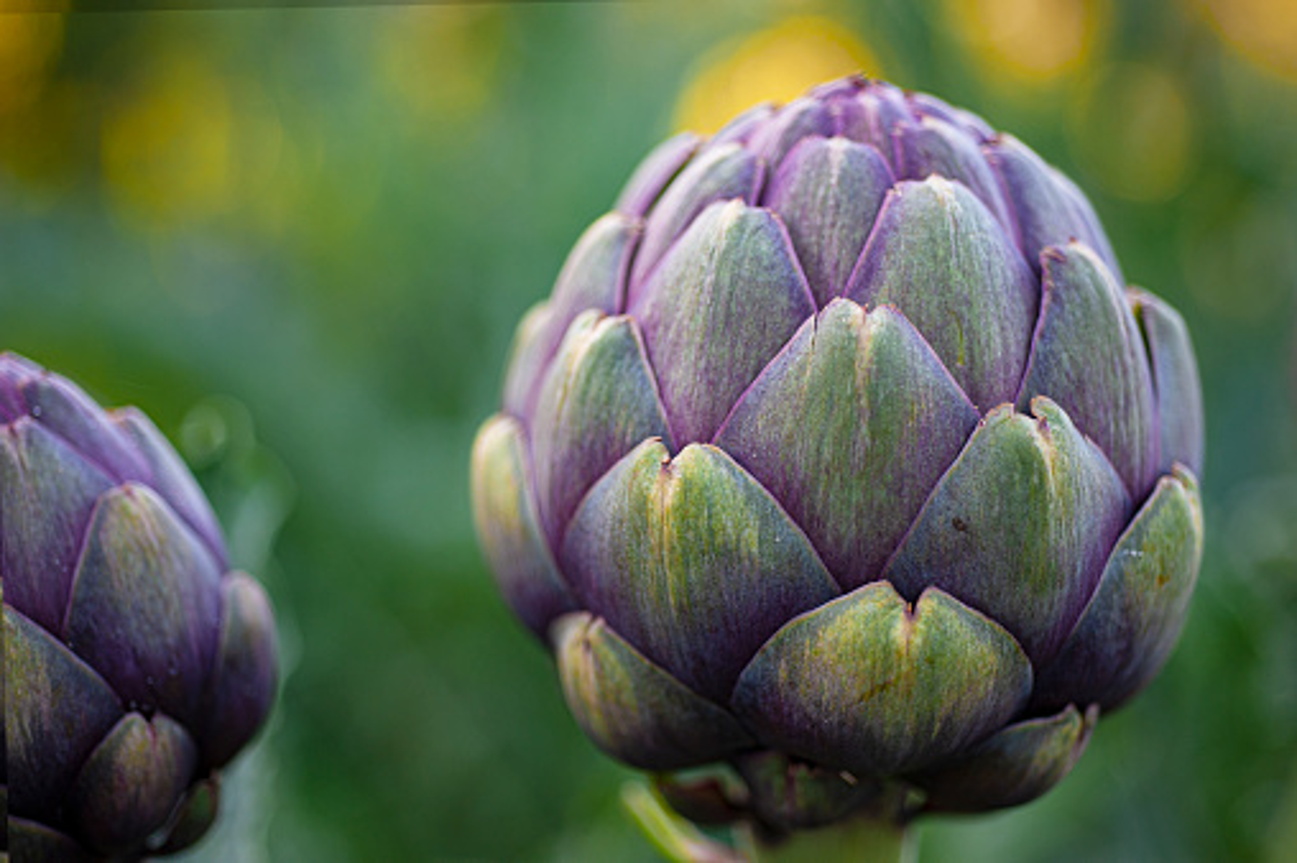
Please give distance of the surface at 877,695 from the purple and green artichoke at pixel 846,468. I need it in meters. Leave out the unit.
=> 0.030
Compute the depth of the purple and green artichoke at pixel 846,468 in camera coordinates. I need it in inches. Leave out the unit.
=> 11.3
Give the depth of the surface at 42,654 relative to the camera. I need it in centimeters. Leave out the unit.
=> 28.9
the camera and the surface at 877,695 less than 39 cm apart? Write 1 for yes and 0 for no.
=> 1
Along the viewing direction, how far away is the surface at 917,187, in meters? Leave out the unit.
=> 0.297
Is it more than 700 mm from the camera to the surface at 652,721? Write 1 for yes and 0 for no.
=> 0
